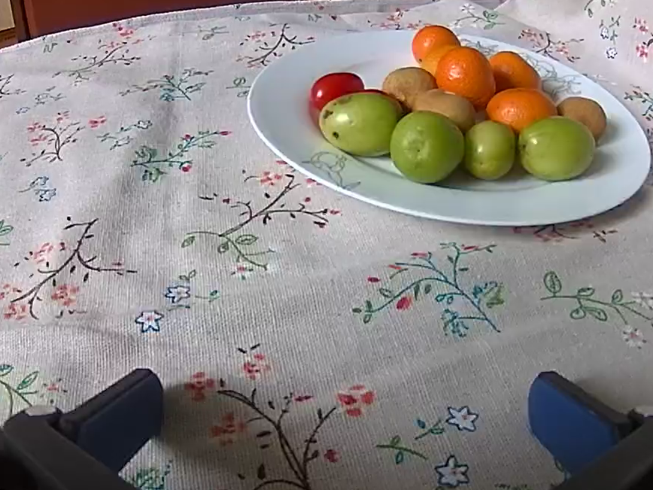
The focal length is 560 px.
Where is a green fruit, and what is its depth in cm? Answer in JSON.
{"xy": [426, 141], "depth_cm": 21.3}
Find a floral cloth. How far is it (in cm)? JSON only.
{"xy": [50, 217], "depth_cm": 21.9}
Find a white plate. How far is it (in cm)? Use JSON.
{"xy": [517, 199], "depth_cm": 21.9}
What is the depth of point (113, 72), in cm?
33.6
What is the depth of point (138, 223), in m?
0.219
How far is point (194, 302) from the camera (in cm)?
18.5
